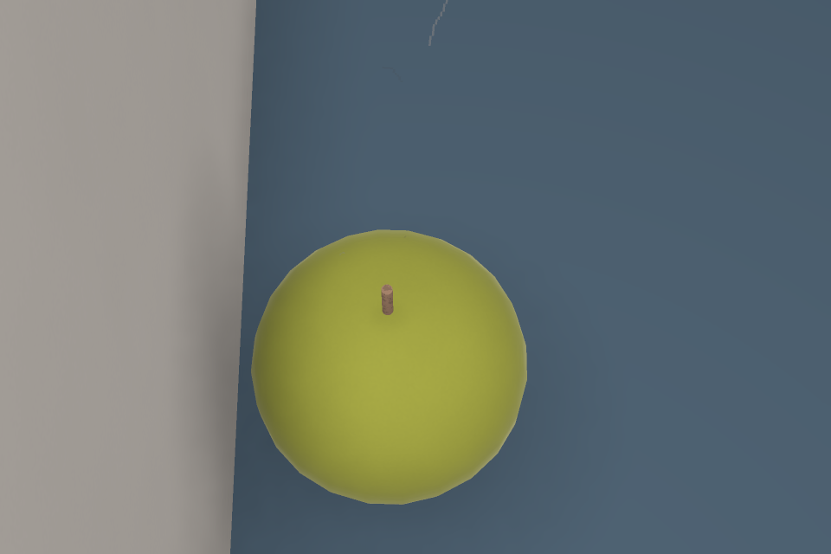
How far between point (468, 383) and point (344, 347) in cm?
2.9

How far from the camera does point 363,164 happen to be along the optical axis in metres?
0.33

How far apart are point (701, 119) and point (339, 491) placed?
175 millimetres

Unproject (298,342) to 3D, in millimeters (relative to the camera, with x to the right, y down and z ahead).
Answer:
(-27, 15, 235)

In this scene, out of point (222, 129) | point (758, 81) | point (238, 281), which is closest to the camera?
point (222, 129)

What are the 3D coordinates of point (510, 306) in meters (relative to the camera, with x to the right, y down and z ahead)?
(0.023, 0.007, 0.252)

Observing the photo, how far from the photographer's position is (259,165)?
326 millimetres

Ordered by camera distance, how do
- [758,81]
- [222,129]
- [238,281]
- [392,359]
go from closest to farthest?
[392,359] → [222,129] → [238,281] → [758,81]

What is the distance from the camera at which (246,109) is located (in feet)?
1.06

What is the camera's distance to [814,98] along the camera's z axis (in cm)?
34.0

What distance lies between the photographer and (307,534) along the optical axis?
0.27 meters

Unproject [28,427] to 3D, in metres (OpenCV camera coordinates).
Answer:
(-0.046, 0.018, 0.124)

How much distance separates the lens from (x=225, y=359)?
10.66 inches

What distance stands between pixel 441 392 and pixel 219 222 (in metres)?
0.08

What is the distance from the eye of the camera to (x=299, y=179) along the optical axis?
0.32 metres

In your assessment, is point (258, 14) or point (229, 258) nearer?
point (229, 258)

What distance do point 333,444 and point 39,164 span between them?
0.385ft

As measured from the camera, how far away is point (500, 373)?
0.24 m

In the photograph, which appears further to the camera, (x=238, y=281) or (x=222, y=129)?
(x=238, y=281)

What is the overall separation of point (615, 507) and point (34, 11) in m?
0.20

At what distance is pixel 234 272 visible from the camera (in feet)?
0.95

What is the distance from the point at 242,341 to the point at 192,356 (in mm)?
71

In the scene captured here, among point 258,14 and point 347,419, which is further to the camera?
point 258,14
